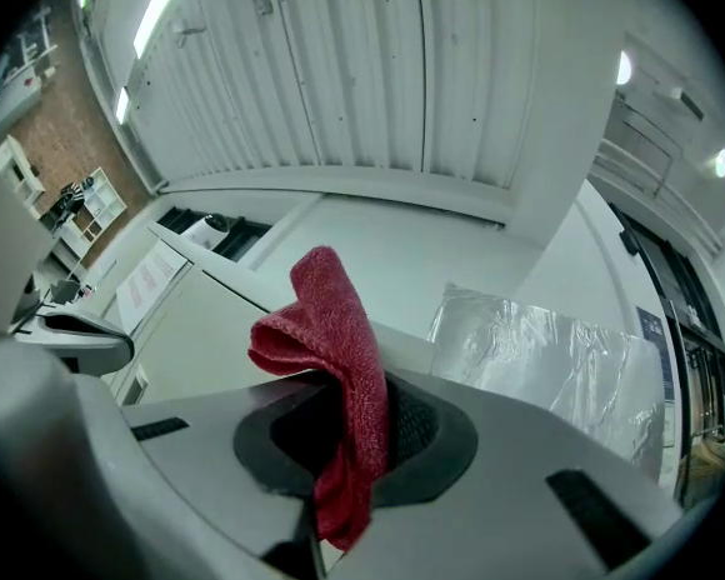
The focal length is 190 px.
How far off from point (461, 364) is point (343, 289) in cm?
17.0

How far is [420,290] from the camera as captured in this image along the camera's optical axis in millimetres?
697

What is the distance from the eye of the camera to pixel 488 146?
667 mm

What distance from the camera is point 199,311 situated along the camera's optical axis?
17.2cm

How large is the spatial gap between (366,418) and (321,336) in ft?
0.134

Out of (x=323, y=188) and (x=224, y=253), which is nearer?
(x=323, y=188)

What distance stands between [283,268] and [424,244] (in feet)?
2.224

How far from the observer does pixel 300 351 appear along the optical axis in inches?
3.31

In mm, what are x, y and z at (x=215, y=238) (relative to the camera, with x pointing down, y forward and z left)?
(-113, 356, 337)

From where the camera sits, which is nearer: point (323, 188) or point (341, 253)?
point (341, 253)

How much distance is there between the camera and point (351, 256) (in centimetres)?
84.0

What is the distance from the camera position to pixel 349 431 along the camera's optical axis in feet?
0.256

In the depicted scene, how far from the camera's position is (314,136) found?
996 millimetres

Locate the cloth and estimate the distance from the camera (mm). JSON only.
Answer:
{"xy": [333, 345], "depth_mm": 77}

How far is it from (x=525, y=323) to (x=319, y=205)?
46.66 inches

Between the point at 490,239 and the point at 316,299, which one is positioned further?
the point at 490,239

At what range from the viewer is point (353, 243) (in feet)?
2.900

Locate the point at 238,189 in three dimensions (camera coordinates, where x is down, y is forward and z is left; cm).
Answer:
(-92.8, 143.5, 117.9)
